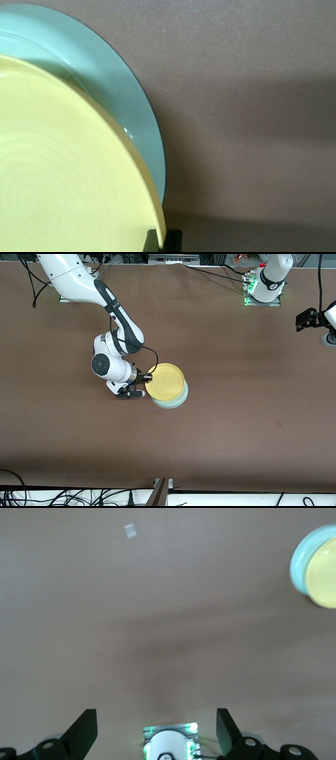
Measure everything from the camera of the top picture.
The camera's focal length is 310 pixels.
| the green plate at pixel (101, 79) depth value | 168 mm. |
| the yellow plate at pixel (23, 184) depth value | 192 mm. |
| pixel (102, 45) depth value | 171 mm. |
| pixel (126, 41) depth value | 167 mm. |
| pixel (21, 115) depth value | 176 mm. |
